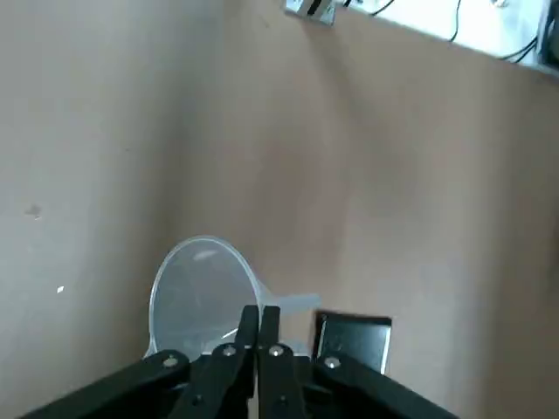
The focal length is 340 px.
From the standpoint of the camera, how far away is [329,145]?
0.55 metres

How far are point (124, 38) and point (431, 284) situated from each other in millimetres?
619

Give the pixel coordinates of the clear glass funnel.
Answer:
[203, 291]

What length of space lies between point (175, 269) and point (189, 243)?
0.062 feet

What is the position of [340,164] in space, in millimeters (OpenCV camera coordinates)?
(96, -81, 549)

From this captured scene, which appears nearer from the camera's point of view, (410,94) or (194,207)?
(194,207)

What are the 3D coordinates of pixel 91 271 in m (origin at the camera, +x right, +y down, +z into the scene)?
(-0.255, 0.078, 0.453)

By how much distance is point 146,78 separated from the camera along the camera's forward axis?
0.47m

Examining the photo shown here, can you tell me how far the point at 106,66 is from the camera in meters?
0.46

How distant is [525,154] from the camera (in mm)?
651

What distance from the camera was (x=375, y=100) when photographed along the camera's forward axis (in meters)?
0.57

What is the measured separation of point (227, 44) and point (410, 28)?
0.33m

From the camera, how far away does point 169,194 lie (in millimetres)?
481

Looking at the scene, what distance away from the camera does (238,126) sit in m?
0.51

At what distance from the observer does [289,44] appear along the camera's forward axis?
53.1cm

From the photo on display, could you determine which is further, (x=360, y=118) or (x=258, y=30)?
(x=360, y=118)

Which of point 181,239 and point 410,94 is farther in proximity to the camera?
point 410,94

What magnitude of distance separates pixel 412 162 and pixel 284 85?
0.840 ft
